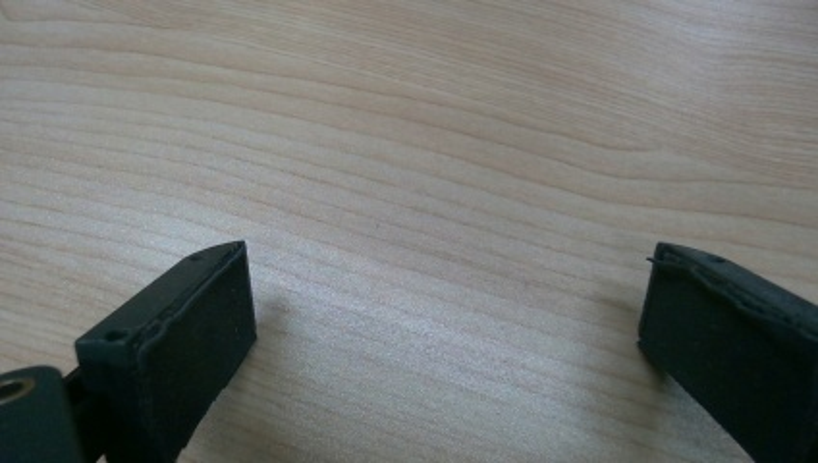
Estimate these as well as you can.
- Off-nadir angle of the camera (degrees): 25
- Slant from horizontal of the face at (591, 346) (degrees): 0
